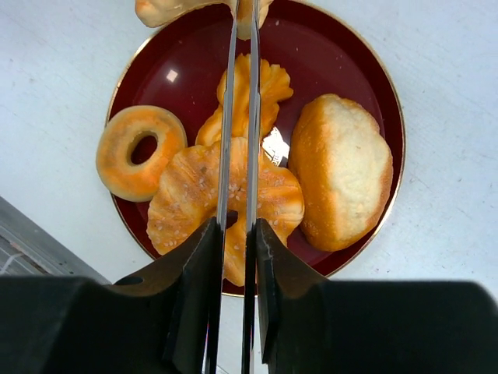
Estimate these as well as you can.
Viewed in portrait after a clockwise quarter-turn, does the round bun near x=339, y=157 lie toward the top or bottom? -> bottom
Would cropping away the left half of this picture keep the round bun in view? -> yes
